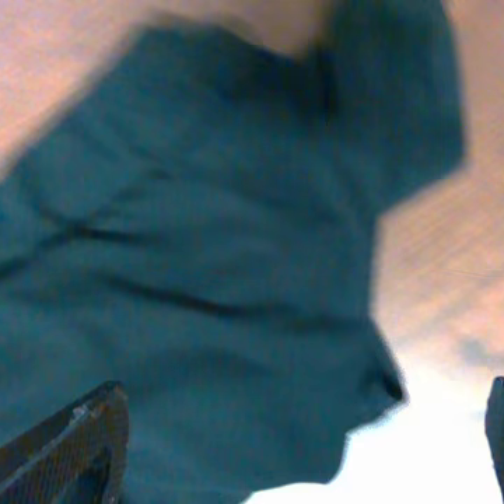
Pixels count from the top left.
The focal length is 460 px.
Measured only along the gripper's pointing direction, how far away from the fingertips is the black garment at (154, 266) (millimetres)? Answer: ~189 mm
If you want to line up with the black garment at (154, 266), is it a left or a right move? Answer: left
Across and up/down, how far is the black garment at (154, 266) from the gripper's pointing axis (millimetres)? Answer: 97 mm to the left / 60 mm down
